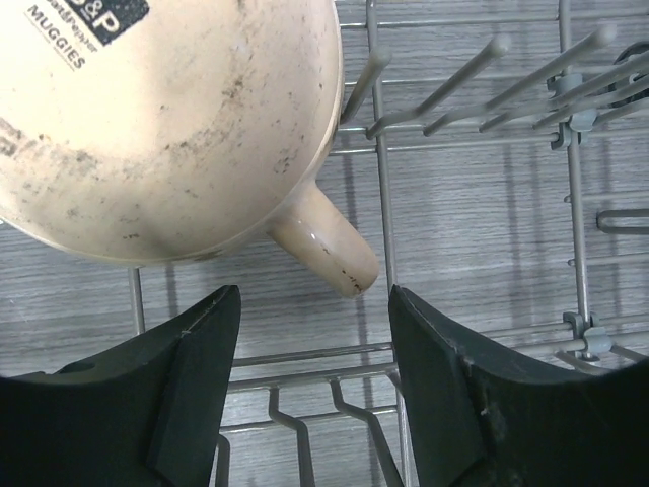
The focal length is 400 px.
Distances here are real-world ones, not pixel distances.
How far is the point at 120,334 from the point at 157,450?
138mm

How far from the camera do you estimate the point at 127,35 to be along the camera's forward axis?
0.242 feet

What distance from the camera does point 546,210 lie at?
0.718 feet

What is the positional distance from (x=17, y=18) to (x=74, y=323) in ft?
0.528

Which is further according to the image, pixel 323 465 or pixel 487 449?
pixel 323 465

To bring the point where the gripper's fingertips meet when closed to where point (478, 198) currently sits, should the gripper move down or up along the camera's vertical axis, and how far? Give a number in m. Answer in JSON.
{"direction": "up", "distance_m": 0.045}

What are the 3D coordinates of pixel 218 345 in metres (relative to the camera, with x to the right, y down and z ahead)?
(-0.031, 0.030, 0.123)

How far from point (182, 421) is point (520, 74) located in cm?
23.3

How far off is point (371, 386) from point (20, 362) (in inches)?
6.95

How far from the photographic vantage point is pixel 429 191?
21.2 cm

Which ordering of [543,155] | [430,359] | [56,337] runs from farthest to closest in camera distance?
[543,155] → [56,337] → [430,359]

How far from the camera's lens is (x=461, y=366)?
0.257 feet

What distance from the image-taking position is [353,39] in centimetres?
20.8

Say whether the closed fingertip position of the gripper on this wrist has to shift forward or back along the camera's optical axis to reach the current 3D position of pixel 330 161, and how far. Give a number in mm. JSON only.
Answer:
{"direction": "forward", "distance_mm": 58}

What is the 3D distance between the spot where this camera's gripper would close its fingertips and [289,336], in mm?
65

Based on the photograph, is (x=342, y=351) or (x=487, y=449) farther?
(x=342, y=351)

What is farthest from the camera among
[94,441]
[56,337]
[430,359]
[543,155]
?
[543,155]

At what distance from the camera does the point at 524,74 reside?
0.217 metres

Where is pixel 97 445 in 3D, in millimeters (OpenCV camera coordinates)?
(-34, 30, 60)

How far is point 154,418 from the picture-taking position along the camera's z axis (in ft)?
0.253

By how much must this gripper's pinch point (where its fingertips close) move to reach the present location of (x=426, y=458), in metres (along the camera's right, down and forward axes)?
(0.030, 0.037, -0.046)

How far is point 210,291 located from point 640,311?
0.240m

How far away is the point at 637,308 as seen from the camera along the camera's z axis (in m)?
0.224

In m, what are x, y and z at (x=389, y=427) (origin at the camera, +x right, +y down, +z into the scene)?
(0.038, 0.096, 0.212)

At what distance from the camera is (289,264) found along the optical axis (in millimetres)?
206

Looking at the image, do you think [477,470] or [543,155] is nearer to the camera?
[477,470]

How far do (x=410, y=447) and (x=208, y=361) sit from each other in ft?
0.491
